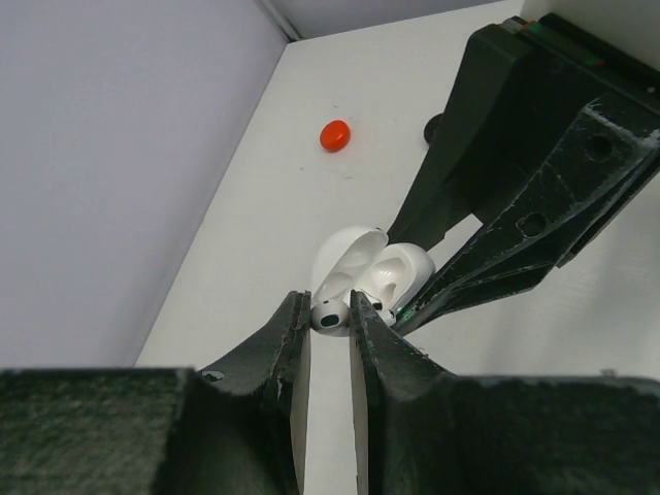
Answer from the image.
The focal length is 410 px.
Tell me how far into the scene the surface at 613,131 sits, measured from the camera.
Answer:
About 11.7 centimeters.
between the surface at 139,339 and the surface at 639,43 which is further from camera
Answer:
The surface at 139,339.
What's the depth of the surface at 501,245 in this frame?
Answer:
About 15.3 centimeters.
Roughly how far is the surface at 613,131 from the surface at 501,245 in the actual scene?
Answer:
About 5.2 centimeters.
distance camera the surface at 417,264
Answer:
About 16.6 centimeters.
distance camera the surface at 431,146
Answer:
About 17.0 centimeters.
